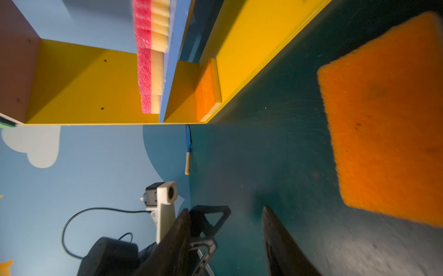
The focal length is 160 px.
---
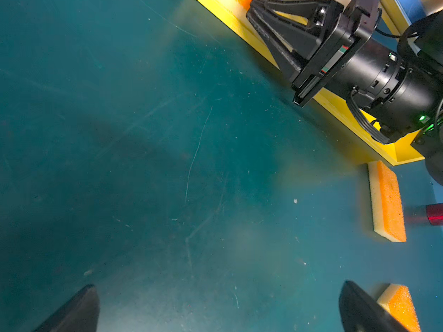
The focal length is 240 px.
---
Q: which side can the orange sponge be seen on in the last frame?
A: right
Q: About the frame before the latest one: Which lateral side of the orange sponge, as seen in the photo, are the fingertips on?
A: left
